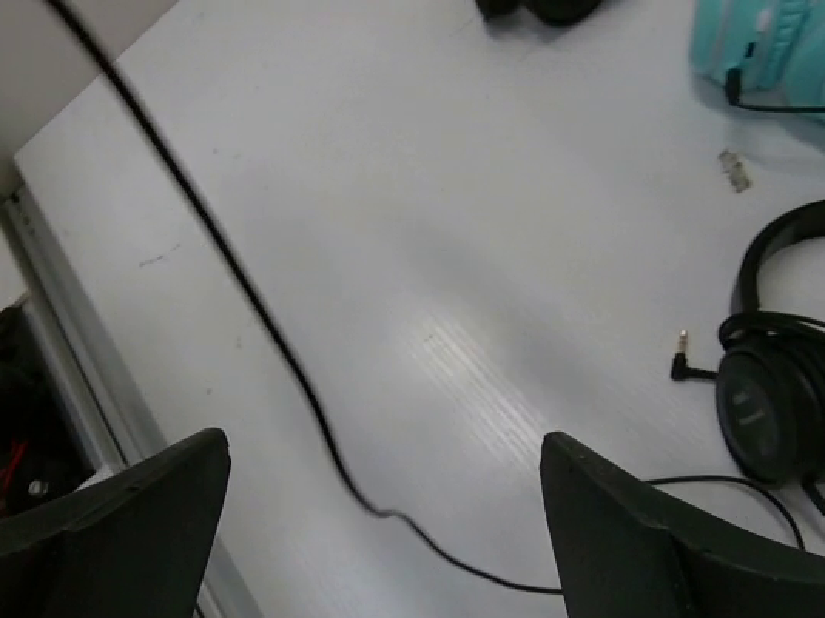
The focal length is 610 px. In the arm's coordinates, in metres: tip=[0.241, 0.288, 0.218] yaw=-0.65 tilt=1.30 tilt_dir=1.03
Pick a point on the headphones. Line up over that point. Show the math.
Headphones: at (818, 50)
Going straight down, the gripper lands at: (523, 543)
Gap right in the image ≈ 0.176 m
Gap up in the image ≈ 0.225 m
Image right, in the arm's axes = (cos(yaw), sin(yaw)) = (cos(-0.65), sin(-0.65)) = (0.796, -0.605)
Image up, in the arm's axes = (-sin(yaw), cos(yaw)) = (0.605, 0.796)
Move = gap right × image right + gap up × image up = 0.176 × (0.796, -0.605) + 0.225 × (0.605, 0.796) = (0.276, 0.073) m
Target = tip + move = (0.241, 0.288) + (0.276, 0.073) = (0.517, 0.361) m
Distance to move = √(0.276² + 0.073²) = 0.285 m
Lined up before moving (within 0.02 m)? 0.285 ≥ 0.02, so no
